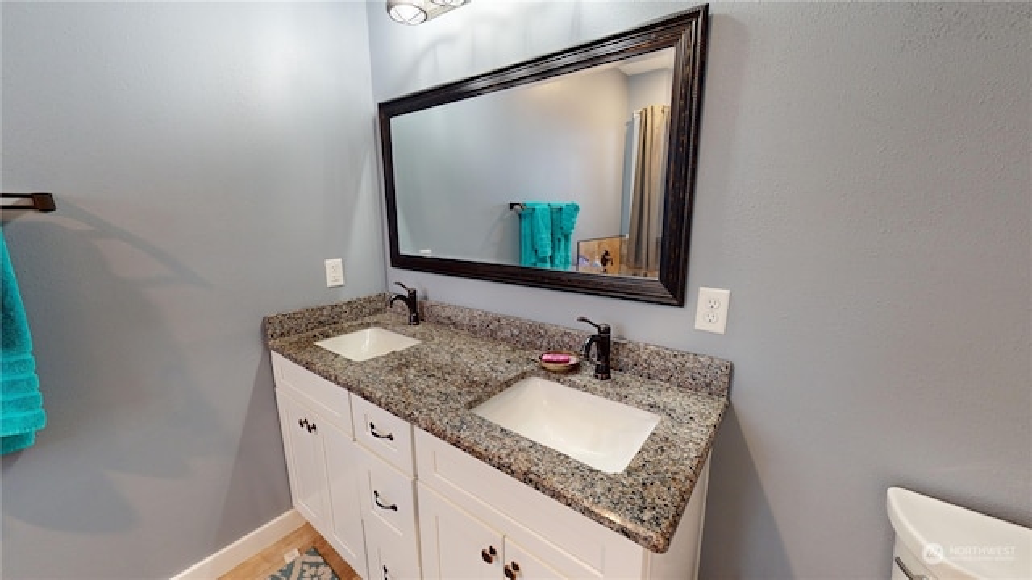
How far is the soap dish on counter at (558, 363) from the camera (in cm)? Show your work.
Edges: (537, 361), (580, 363)
True size ~ 13.4 cm
Size in the image = sqrt((580 - 537)**2 + (363 - 361)**2) = 43 px
Focal length ~ 390 px
Distance = focal length * true size / size in the image = 390 * 13.4 / 43 = 121.5 cm
